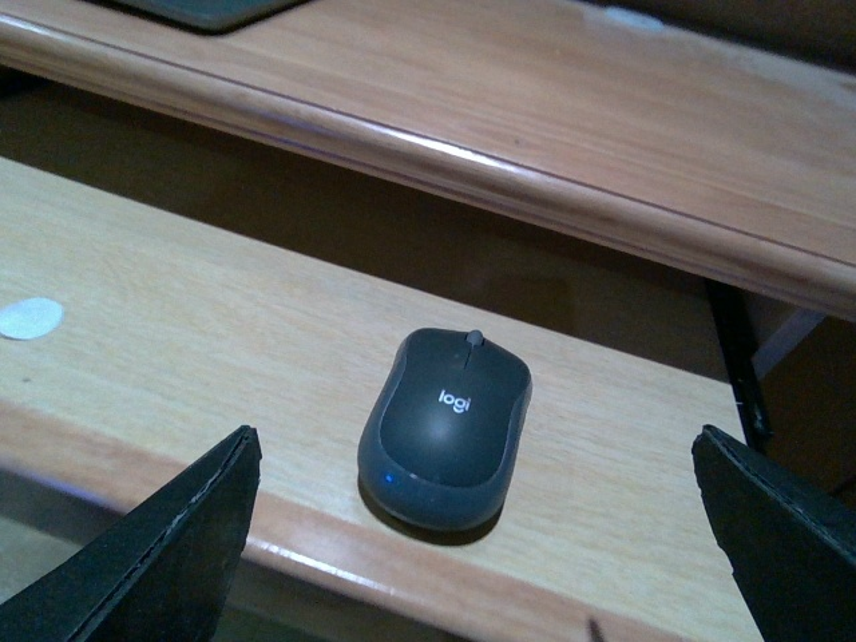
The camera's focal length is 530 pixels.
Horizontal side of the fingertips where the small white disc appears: left
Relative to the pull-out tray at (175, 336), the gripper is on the right.
